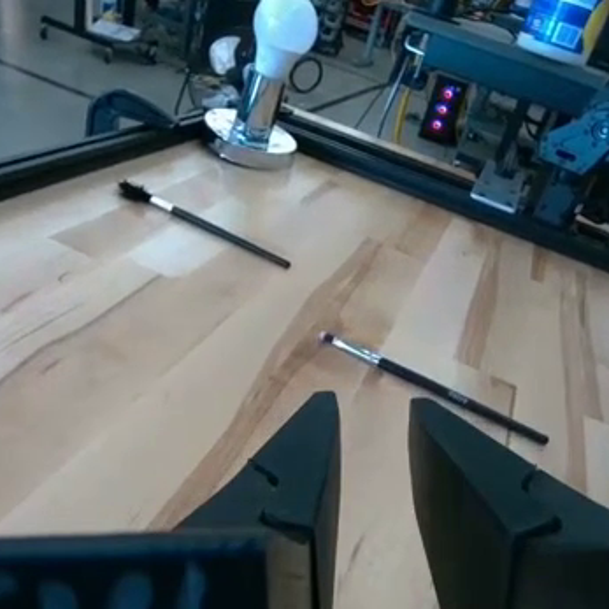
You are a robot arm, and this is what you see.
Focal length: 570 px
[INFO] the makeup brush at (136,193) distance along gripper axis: 0.343 metres
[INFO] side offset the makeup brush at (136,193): Left 0.159 metres
